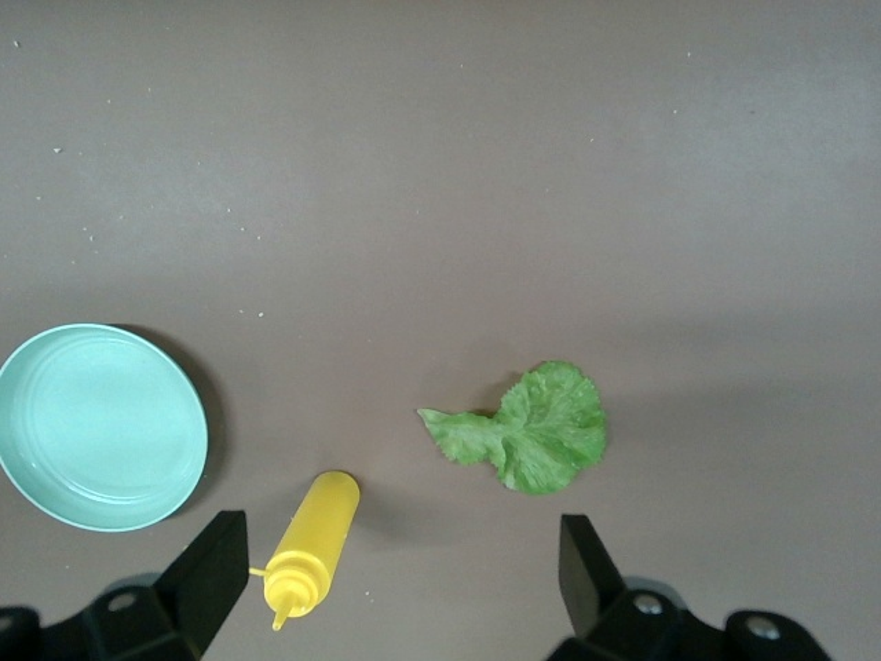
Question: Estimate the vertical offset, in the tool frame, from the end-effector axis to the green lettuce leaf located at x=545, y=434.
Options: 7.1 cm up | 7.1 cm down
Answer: 7.1 cm down

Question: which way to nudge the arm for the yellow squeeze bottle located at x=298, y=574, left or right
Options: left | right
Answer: left

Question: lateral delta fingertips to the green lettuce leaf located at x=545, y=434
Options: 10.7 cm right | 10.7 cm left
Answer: 10.7 cm right

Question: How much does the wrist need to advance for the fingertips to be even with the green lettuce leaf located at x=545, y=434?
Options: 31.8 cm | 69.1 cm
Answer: 31.8 cm

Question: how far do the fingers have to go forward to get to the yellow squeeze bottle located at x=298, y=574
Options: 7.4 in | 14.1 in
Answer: 7.4 in

